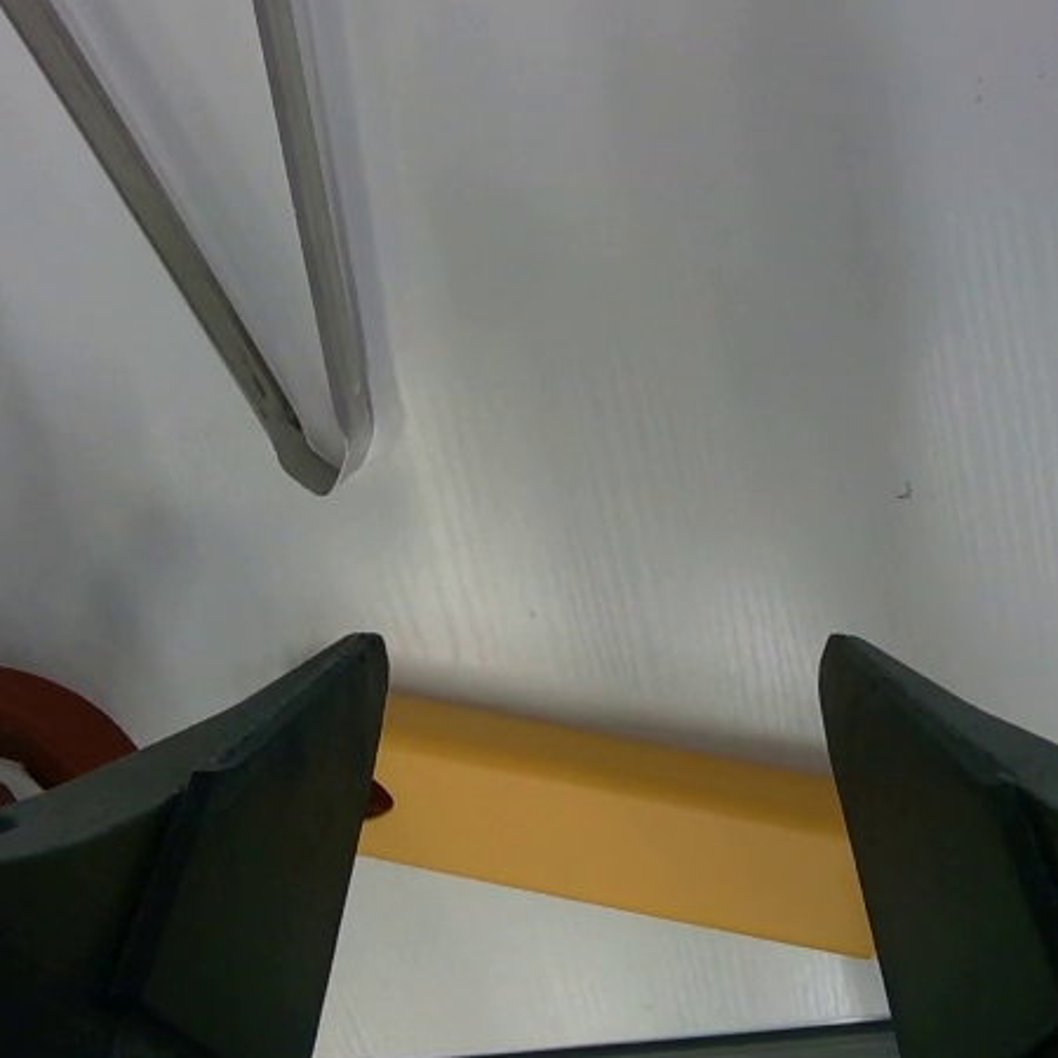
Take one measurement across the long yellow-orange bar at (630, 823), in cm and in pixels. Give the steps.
Actual span: about 5.1 cm
Edges: (614, 905), (646, 746)
Span in the image = sqrt((646 - 614)^2 + (905 - 746)^2) = 162 px
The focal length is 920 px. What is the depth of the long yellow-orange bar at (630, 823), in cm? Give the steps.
Distance = focal length * actual span / span in the image = 920 * 5.1 / 162 = 29.0 cm
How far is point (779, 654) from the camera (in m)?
0.28
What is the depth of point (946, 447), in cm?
25.9
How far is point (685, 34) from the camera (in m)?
0.24
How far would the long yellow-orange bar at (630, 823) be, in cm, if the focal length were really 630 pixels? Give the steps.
Distance = focal length * actual span / span in the image = 630 * 5.1 / 162 = 19.8 cm
